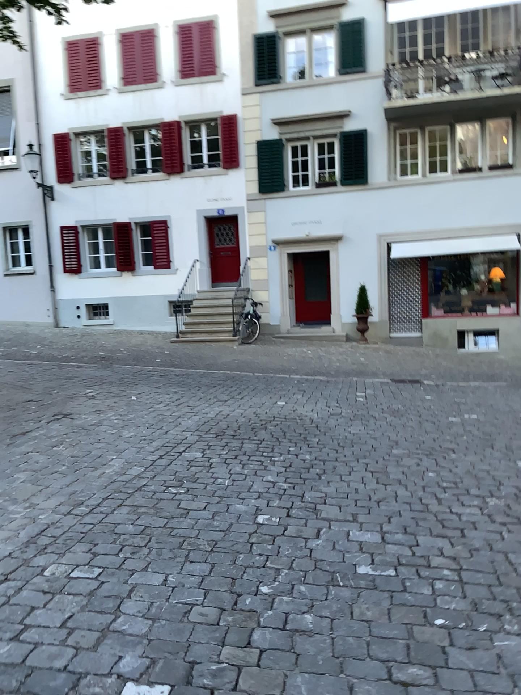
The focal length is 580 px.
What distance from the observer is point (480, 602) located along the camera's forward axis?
246 centimetres

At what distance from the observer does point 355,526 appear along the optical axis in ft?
10.7

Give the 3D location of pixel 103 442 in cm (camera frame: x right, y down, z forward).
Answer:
(-133, 88, 495)

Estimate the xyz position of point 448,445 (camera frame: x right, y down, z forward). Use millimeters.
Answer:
(1618, 905, 4977)

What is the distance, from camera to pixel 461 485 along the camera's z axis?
3.94m

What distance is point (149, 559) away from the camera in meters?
2.84

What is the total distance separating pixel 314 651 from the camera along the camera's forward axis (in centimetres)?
212

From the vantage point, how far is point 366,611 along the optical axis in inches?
93.9

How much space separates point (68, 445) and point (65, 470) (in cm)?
65

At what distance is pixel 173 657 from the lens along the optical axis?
6.84 ft

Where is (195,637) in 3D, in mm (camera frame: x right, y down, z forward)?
(-243, 1132, 2201)

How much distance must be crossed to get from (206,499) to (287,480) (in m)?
0.67

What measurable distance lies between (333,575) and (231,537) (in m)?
0.65

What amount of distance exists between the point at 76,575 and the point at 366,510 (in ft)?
5.61

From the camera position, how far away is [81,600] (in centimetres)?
246

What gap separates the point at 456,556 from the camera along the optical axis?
9.47 ft
